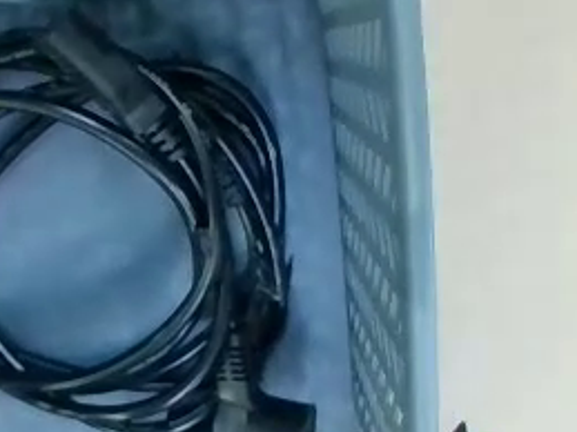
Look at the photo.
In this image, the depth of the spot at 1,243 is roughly 31.8 cm.
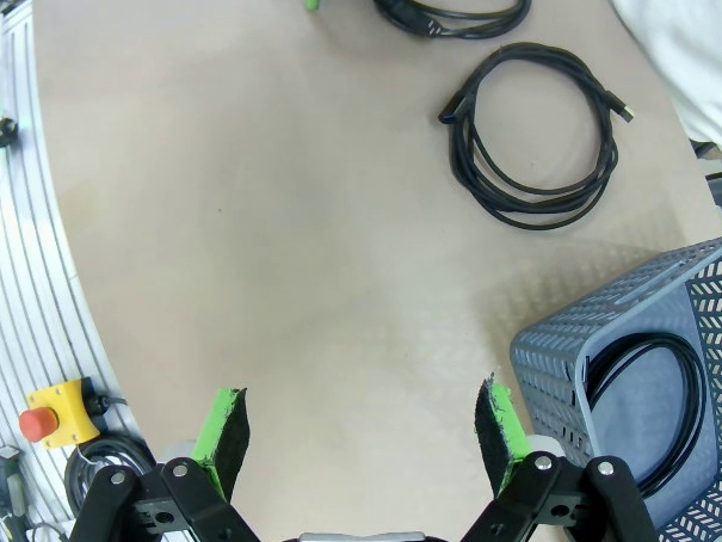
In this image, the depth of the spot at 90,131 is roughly 32.7 cm.
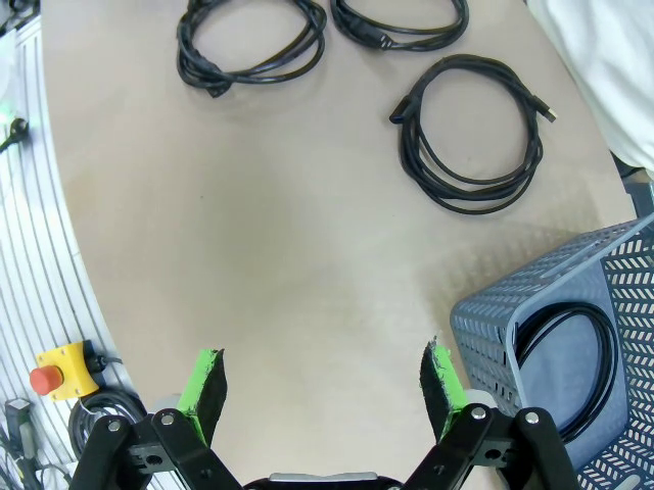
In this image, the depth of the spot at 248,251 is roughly 32.6 cm.
